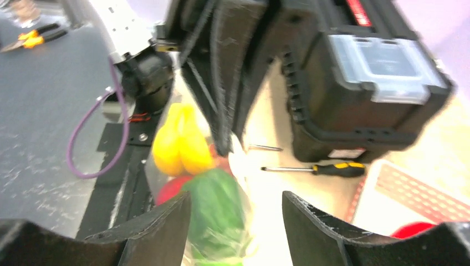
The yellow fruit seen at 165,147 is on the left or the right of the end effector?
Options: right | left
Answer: left
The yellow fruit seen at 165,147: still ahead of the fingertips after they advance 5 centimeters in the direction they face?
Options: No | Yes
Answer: Yes
